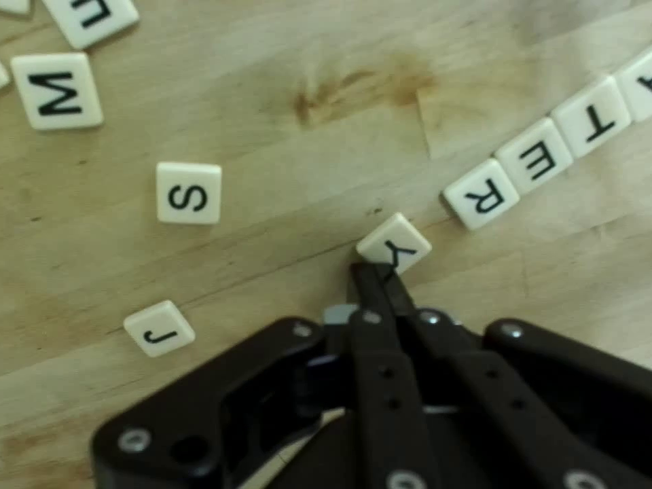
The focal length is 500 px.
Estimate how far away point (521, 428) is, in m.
0.081
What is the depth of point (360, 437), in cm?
7.7
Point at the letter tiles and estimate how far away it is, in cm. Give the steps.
Location: (188, 193)
Endpoints: (156, 192), (220, 195)
Apparent span = sqrt((220 - 156)^2 + (195 - 192)^2) = 64 px
Physical span ≈ 1.9 cm
Distance from the camera = focal length * physical span / apparent span = 500 * 1.9 / 64 = 14.8 cm
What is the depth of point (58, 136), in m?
0.140
